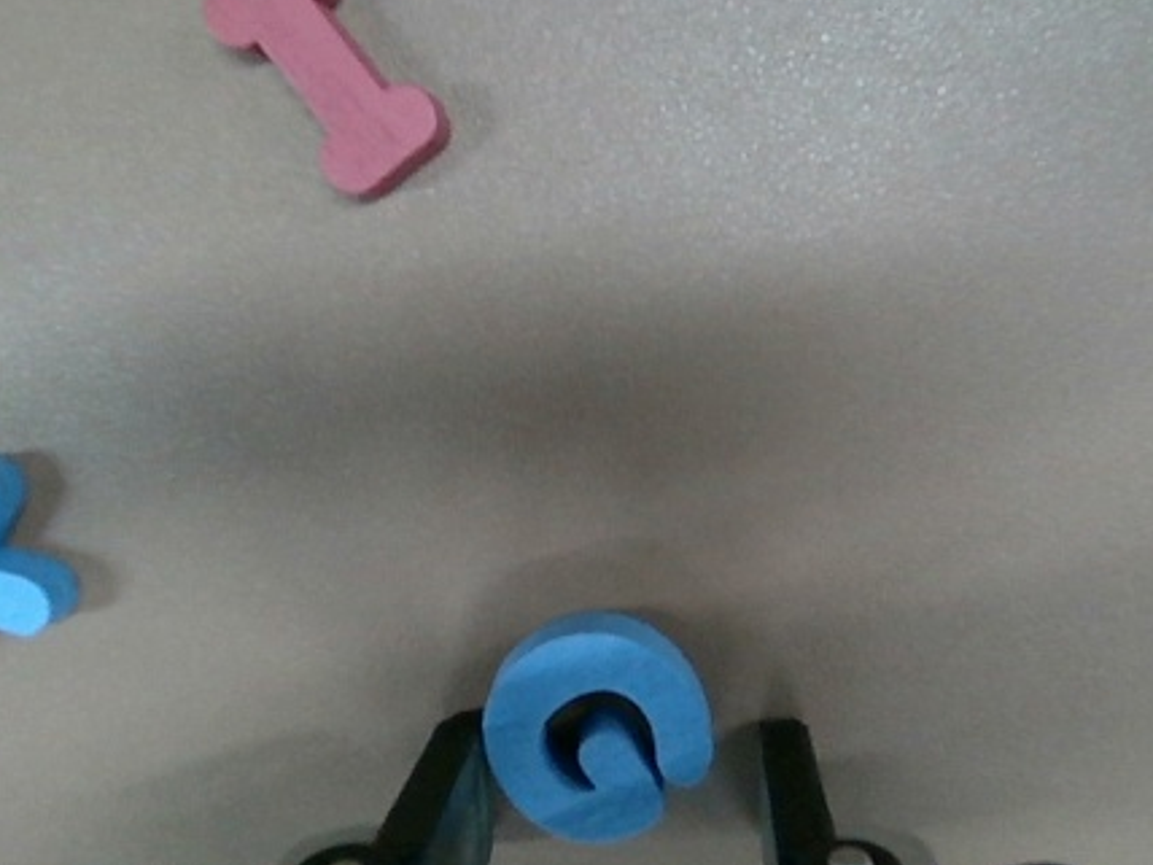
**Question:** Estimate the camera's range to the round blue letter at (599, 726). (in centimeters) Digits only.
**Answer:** 14.1

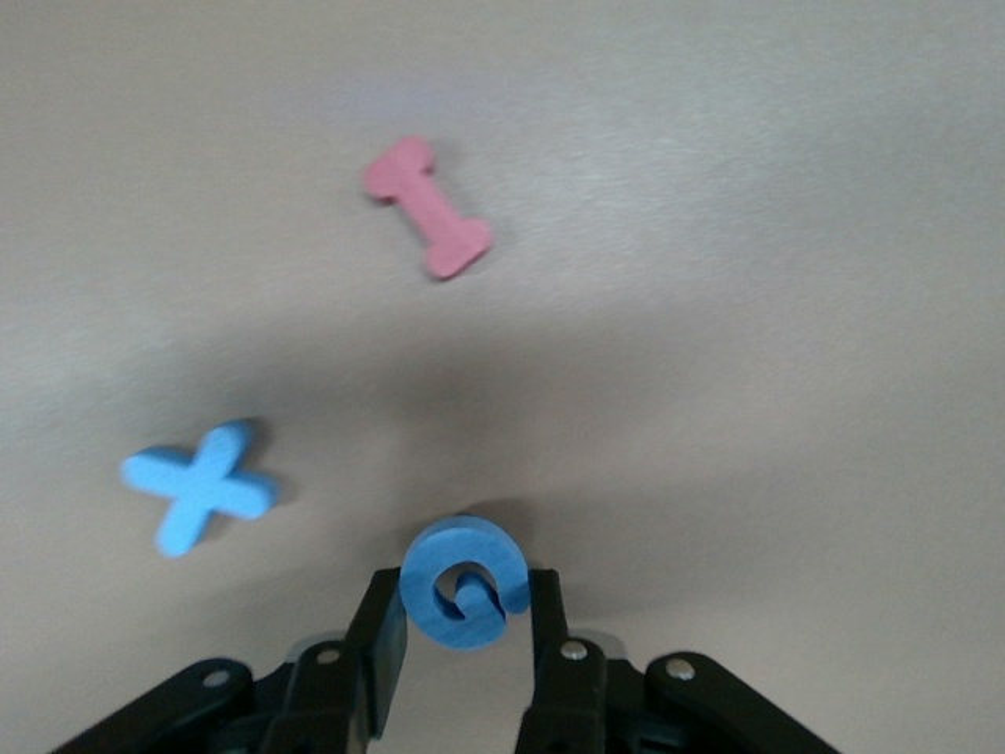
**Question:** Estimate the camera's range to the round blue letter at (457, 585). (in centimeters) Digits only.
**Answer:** 15.1

